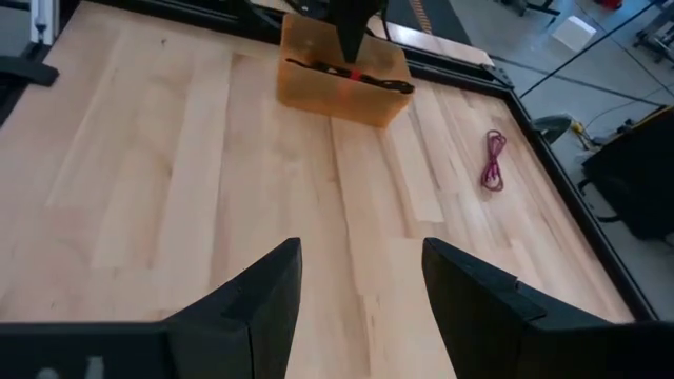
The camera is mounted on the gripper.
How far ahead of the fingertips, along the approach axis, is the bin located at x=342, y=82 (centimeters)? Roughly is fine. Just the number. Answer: 35
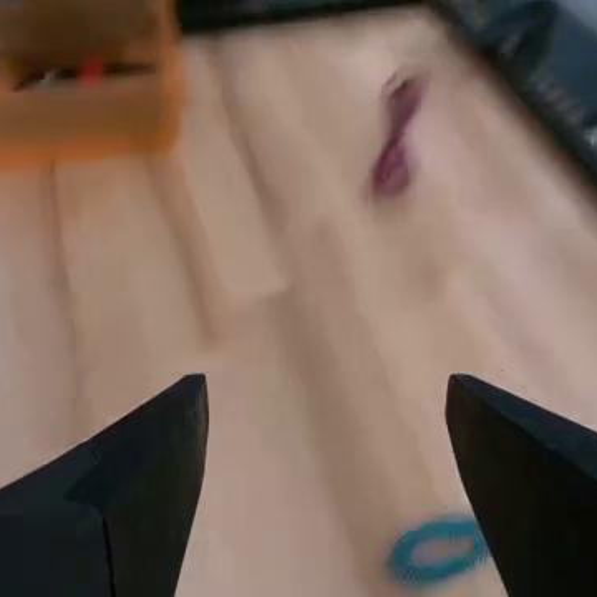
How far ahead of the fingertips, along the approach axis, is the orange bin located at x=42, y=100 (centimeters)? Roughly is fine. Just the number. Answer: 28
